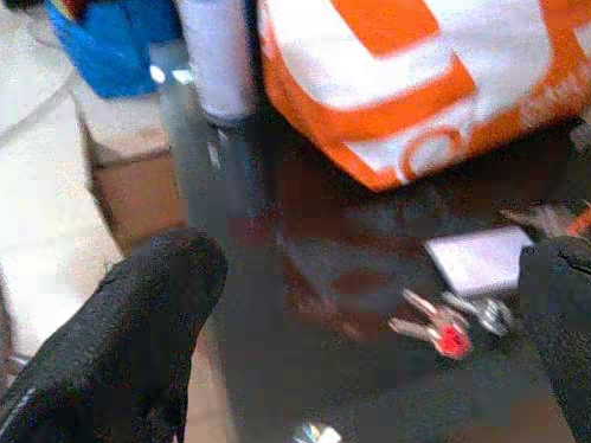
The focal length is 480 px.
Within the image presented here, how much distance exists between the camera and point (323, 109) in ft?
1.202

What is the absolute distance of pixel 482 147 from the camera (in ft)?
1.340

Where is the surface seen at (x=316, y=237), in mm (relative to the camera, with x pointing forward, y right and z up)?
(382, 17, -13)

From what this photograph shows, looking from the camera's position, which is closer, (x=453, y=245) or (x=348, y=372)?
(x=348, y=372)

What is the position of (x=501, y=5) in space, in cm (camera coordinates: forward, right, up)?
(31.7, 14.0, 14.7)

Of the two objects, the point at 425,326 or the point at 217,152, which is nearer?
the point at 425,326

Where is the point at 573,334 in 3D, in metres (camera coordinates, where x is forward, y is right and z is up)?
(0.076, 0.046, -0.019)

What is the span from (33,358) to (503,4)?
350 millimetres

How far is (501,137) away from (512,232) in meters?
0.092

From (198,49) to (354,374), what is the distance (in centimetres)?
30.8

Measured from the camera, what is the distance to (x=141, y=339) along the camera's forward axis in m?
0.069

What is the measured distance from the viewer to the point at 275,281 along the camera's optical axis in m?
0.355

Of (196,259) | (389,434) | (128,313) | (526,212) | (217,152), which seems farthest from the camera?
(217,152)

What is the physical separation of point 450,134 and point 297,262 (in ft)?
0.523

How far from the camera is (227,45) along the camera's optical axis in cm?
42.5

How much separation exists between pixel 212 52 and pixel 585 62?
0.318 metres

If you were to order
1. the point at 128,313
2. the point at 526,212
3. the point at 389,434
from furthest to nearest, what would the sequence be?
the point at 526,212, the point at 389,434, the point at 128,313

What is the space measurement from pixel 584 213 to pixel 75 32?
4.353 feet

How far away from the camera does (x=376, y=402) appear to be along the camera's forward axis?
291 millimetres

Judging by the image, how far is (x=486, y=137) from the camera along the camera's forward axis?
396 millimetres

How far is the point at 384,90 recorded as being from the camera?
0.344 m

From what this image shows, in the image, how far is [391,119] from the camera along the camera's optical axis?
0.360 metres

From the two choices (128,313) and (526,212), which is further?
(526,212)
